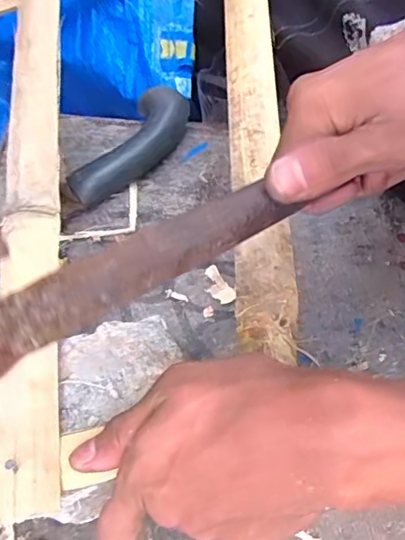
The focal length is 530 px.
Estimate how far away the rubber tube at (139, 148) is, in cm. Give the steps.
Opposite edges: (183, 95), (80, 208)
True size ≈ 13.0 cm
Size in pixels = √((183 − 80)² + (208 − 95)²) = 153 px
Distance from the camera = focal length × true size ÷ size in pixels = 530 × 13.0 ÷ 153 = 45.0 cm
